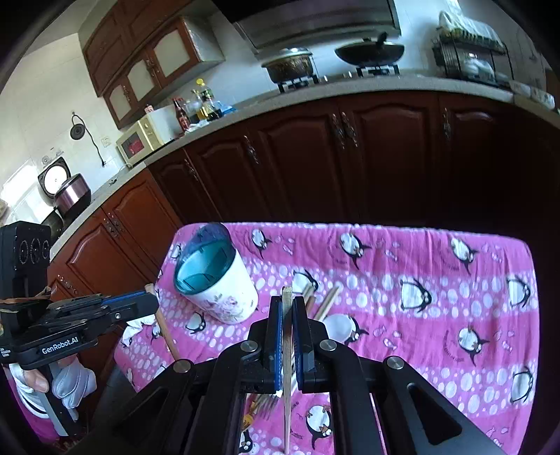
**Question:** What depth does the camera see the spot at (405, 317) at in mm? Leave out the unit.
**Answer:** 266

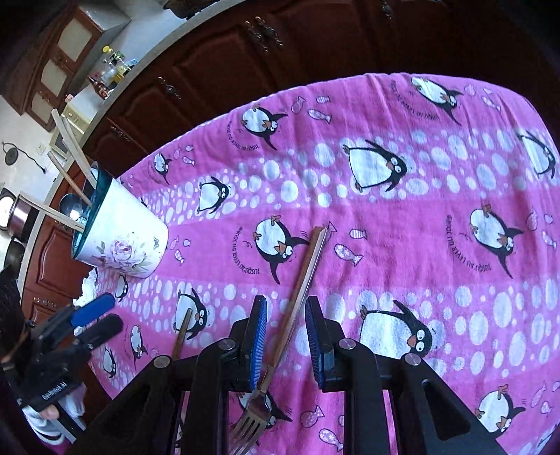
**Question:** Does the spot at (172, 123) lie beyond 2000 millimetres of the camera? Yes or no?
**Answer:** no

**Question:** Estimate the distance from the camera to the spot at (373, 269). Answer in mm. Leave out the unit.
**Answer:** 144

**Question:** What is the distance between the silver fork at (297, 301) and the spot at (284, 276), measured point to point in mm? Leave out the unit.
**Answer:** 24

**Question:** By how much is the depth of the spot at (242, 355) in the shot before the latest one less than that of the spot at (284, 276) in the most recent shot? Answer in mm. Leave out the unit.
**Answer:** 98

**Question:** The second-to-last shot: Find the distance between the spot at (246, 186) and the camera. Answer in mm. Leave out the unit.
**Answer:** 1066

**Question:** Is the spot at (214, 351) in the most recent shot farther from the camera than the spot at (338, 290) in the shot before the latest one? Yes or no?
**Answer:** no

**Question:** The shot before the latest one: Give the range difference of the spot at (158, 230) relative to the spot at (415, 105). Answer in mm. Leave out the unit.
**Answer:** 717

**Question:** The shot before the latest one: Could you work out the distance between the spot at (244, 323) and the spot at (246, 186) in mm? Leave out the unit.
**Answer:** 846

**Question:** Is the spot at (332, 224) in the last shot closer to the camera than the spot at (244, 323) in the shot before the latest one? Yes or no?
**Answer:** yes

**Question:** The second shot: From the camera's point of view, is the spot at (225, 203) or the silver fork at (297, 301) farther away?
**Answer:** spot at (225, 203)

